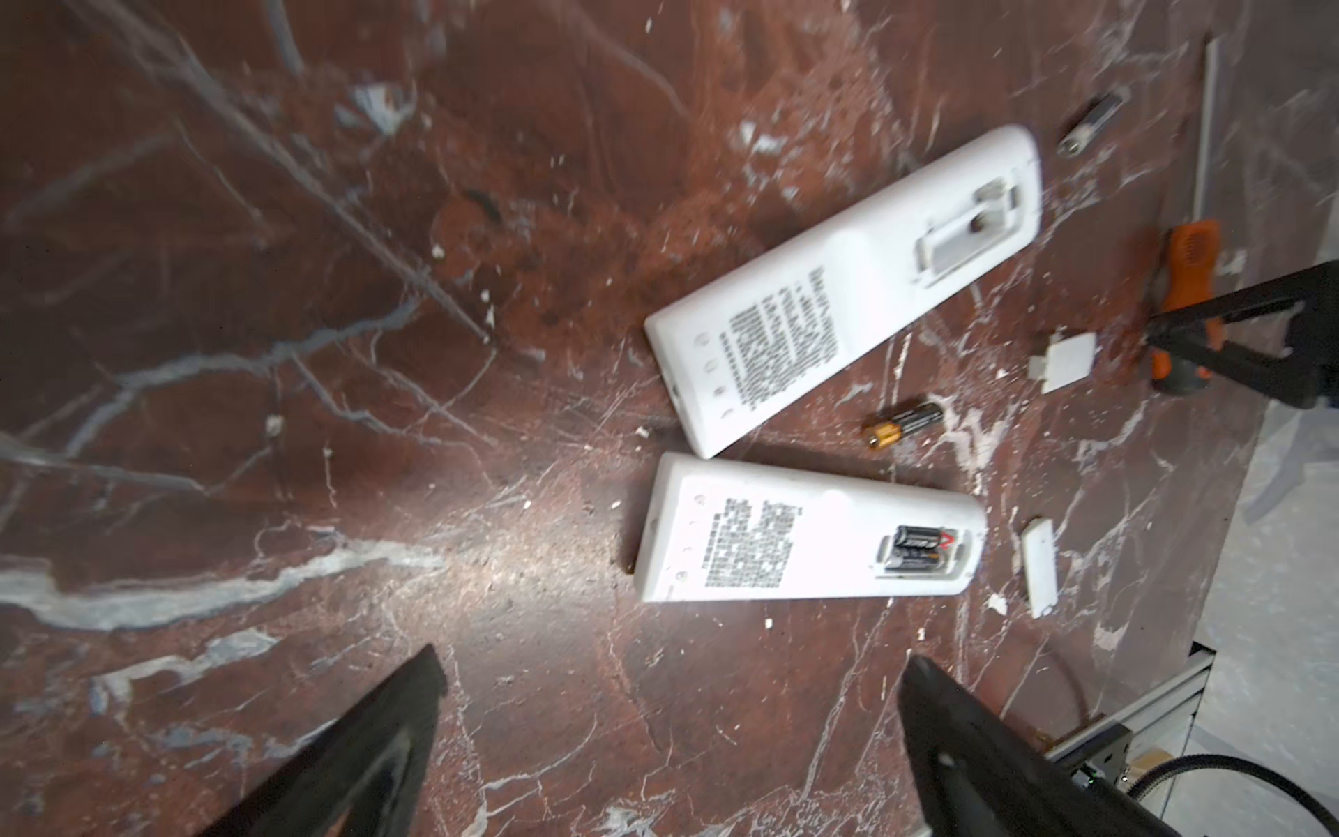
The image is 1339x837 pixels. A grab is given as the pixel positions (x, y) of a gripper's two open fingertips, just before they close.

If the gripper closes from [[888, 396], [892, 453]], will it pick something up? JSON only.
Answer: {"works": true}

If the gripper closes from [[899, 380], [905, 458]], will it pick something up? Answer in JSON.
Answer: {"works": true}

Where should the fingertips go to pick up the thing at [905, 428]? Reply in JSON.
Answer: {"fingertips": [[898, 387], [902, 453]]}

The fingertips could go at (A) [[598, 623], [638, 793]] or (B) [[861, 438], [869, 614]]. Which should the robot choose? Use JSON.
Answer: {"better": "B", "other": "misses"}

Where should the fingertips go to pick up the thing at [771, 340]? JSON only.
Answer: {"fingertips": [[757, 217], [882, 354]]}

